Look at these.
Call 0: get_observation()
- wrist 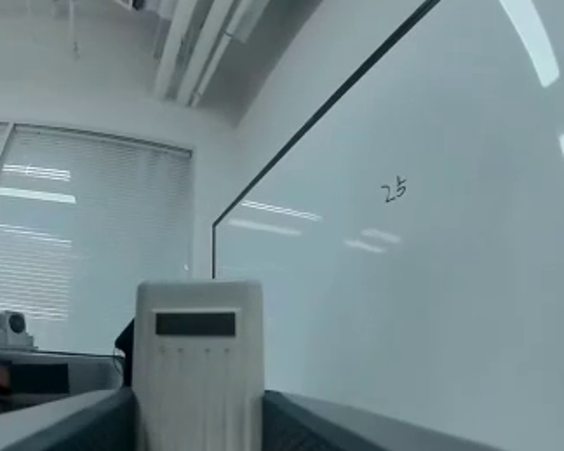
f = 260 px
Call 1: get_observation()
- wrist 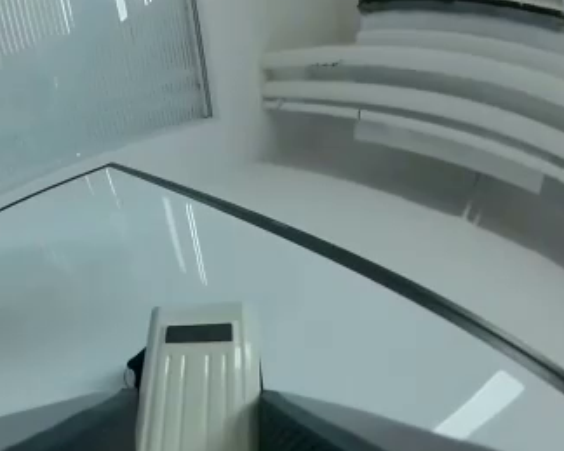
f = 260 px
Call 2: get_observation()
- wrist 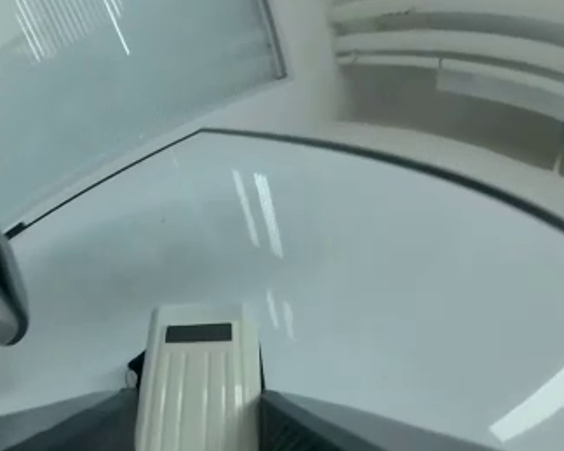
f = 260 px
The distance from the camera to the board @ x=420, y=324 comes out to seventeen centimetres.
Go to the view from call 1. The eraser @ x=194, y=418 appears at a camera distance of eight centimetres.
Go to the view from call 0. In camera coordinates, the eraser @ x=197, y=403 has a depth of eight centimetres.
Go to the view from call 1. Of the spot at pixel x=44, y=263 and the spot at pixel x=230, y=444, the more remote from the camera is the spot at pixel x=44, y=263.
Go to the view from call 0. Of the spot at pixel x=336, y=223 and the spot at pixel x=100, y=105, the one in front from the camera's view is the spot at pixel x=336, y=223.
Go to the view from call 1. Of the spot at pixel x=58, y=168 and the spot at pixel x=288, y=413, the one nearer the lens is the spot at pixel x=288, y=413.
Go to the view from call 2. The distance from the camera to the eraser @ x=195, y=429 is eight centimetres.
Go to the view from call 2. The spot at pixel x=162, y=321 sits ten centimetres from the camera.
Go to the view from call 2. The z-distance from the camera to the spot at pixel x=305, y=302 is nineteen centimetres.
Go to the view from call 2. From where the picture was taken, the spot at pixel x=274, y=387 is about fourteen centimetres away.
